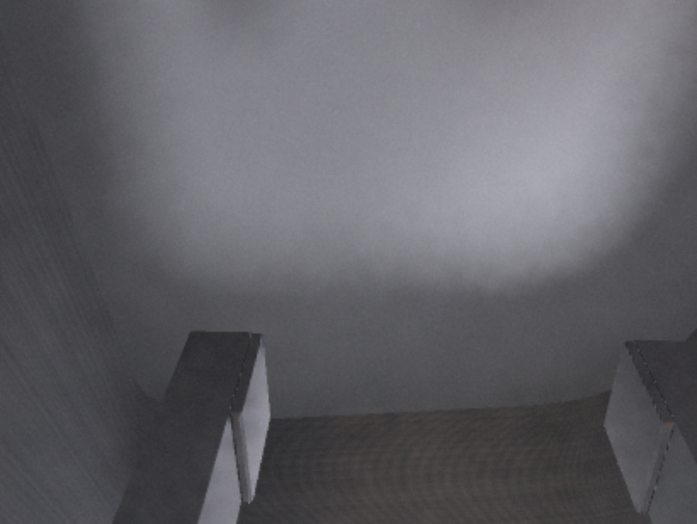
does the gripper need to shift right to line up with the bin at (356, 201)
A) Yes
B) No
B
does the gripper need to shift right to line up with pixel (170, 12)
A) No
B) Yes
A
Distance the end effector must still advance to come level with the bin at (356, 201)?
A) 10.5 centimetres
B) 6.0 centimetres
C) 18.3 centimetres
B
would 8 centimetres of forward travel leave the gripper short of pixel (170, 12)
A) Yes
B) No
B
